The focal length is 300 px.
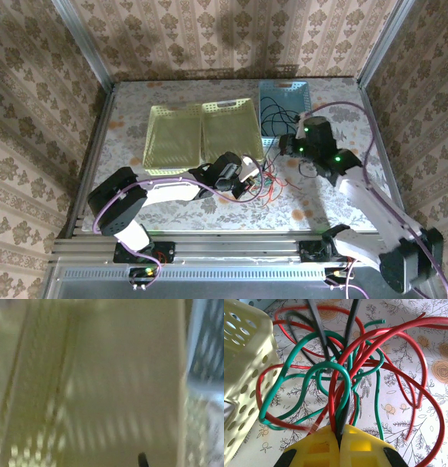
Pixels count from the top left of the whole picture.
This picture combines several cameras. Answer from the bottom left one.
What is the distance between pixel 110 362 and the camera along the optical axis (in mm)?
394

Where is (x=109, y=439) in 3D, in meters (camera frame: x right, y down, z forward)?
(-0.003, 0.066, 0.352)

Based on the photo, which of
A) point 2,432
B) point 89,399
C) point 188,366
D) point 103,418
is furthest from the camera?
point 89,399

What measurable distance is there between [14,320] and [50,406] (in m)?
0.21

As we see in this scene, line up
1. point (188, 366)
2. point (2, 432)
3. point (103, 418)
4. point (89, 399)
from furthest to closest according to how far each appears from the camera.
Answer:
point (89, 399), point (103, 418), point (2, 432), point (188, 366)

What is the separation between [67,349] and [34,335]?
0.05 m

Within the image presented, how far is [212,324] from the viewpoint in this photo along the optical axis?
0.27 meters

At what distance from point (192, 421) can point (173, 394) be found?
0.08 m

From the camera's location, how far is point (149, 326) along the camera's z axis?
1.242ft

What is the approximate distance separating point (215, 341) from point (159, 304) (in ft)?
0.42

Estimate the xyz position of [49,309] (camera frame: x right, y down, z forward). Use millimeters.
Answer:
(-81, -96, 416)

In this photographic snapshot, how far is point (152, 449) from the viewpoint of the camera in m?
0.31

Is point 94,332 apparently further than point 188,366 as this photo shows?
Yes

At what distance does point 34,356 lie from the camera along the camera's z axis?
384mm

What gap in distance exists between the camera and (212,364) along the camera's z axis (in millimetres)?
267

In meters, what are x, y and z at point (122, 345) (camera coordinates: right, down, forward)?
(0.015, -0.048, 0.392)

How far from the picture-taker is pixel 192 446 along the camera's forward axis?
241 mm

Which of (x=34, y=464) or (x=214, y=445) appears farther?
(x=34, y=464)

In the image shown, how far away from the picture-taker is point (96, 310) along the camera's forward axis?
44.7cm

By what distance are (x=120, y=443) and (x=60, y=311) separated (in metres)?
0.21

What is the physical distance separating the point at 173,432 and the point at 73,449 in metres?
0.14

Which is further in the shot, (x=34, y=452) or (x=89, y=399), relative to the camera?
(x=89, y=399)

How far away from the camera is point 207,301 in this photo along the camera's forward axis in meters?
0.26
